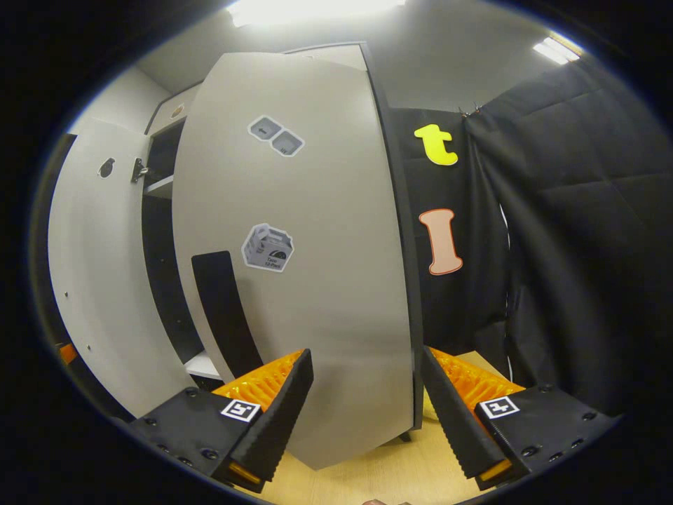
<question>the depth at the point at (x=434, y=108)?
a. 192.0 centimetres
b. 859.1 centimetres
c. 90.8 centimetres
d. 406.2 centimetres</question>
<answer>c.</answer>
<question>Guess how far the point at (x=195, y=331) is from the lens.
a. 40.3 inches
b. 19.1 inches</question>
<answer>b.</answer>
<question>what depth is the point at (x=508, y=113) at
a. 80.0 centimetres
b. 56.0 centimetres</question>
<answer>b.</answer>
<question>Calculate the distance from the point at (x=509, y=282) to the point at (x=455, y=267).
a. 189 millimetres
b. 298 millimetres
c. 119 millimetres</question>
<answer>b.</answer>
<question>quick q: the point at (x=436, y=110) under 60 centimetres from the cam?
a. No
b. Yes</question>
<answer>a.</answer>
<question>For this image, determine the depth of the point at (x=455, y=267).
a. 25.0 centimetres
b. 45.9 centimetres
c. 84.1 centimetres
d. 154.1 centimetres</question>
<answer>c.</answer>
